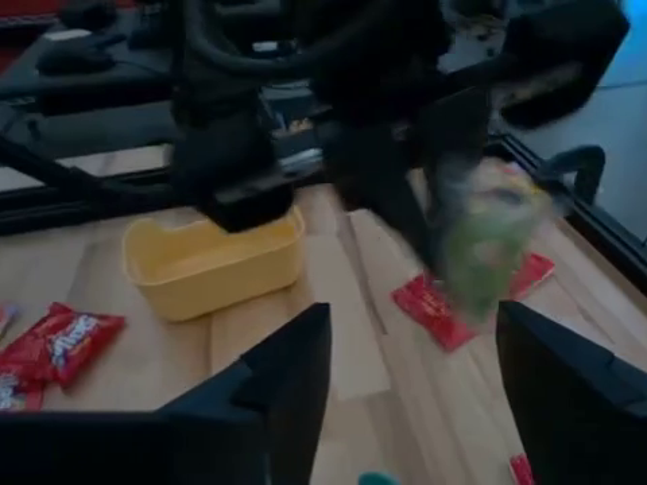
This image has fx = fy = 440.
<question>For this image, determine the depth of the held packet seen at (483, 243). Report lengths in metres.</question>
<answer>I'd estimate 0.155 metres.</answer>
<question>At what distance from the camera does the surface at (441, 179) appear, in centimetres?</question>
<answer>Estimated at 16.6 centimetres.</answer>
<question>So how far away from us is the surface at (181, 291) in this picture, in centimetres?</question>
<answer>About 37.4 centimetres from the camera.</answer>
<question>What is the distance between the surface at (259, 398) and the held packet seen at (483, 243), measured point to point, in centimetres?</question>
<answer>Roughly 11.6 centimetres in a straight line.</answer>
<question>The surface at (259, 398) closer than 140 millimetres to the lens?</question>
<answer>Yep</answer>
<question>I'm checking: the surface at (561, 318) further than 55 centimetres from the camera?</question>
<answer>Nope</answer>
